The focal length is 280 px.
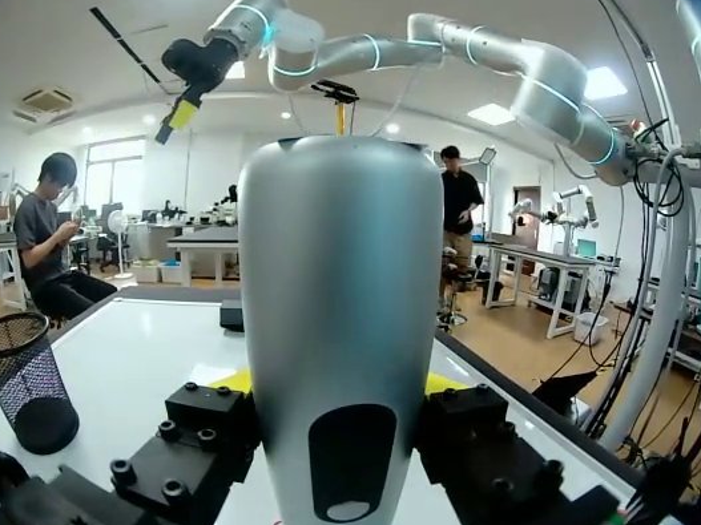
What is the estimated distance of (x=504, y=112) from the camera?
10.098 ft

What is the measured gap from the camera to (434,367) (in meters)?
0.328

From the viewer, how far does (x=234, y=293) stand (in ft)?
1.934

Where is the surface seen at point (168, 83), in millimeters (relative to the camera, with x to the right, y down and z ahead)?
(-2252, -2284, 2432)

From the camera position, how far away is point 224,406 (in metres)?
0.069

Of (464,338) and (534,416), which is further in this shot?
(464,338)

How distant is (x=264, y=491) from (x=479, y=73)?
3.423 m

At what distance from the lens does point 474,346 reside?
2.092m

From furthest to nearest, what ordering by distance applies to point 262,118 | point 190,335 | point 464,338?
point 262,118
point 464,338
point 190,335

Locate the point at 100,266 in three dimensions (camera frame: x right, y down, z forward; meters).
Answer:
(-4.357, 0.040, 3.468)

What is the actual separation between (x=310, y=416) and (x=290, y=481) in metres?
0.036

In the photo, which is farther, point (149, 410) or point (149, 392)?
point (149, 392)

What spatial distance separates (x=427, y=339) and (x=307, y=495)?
6.9 cm

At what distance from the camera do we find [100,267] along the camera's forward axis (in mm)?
3398

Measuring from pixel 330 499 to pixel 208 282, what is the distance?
370.1 centimetres

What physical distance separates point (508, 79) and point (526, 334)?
105.80 inches

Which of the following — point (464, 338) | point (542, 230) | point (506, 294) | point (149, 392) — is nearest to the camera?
point (149, 392)

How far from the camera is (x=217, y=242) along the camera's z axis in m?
1.493

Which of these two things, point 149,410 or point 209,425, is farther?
point 149,410

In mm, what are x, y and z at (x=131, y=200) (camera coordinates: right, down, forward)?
(-4220, -1245, 4125)

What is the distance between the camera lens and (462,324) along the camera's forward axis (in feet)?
8.407

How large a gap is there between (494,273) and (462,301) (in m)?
0.556

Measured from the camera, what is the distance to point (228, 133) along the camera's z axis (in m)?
4.406
